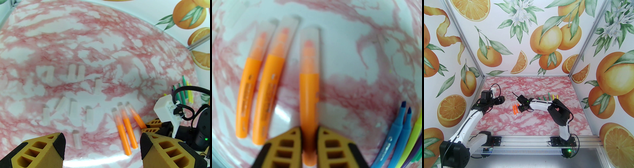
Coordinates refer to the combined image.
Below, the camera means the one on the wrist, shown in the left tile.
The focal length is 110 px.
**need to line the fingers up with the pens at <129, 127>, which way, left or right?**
Right

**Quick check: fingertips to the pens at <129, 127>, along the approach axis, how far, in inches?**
About 4.5 inches

